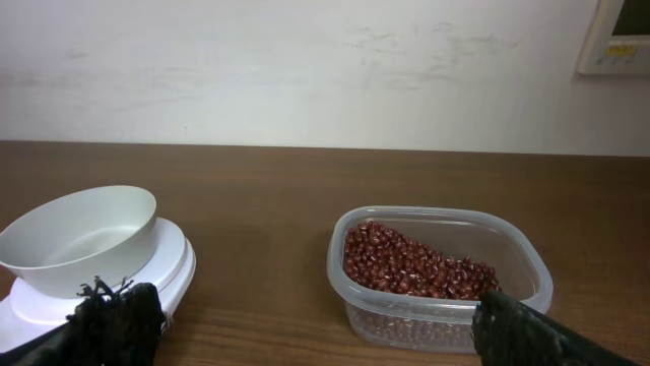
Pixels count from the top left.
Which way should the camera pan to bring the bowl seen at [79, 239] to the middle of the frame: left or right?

left

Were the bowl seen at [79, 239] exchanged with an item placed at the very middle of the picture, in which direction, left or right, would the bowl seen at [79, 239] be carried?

right

